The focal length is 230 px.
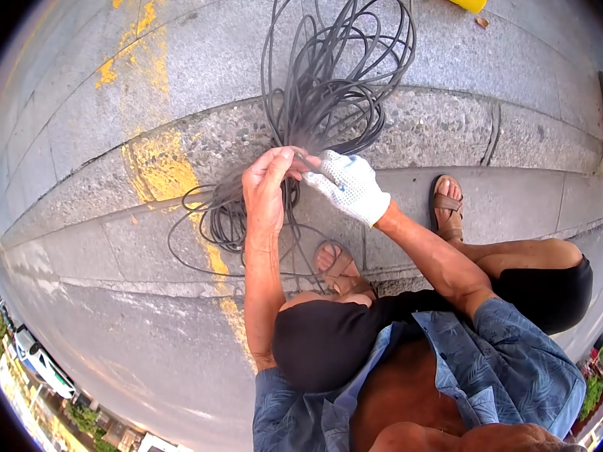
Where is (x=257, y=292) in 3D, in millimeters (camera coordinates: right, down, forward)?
(-73, 108, 362)

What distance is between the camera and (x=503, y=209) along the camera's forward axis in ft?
1.901

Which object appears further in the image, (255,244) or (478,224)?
(478,224)

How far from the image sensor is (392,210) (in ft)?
1.225

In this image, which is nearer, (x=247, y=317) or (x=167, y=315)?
(x=247, y=317)

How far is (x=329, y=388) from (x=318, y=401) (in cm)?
2.4

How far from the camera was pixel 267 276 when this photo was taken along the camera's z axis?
1.207 feet

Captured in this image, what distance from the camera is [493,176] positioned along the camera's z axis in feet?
1.767

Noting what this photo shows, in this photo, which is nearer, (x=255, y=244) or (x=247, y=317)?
(x=255, y=244)

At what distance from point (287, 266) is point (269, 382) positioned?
0.412 metres

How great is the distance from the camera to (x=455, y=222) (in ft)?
1.729

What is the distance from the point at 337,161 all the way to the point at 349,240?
339 millimetres

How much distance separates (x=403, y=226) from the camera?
1.189 feet

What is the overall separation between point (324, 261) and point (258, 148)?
345 millimetres

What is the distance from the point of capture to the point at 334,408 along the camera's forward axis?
201 mm

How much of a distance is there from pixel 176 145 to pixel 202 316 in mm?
643

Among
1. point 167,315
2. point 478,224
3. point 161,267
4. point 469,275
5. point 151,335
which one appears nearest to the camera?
point 469,275

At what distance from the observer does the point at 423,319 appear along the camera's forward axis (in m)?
0.310

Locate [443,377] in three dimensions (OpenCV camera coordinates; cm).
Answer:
(13.7, 15.2, 16.0)

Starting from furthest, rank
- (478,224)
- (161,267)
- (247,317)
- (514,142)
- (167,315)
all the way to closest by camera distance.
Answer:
(167,315) → (161,267) → (478,224) → (514,142) → (247,317)

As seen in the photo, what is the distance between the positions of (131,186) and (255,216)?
1.769 feet

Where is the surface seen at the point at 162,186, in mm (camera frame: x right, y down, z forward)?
(-408, -113, 585)

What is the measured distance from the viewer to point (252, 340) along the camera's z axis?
37.2 cm
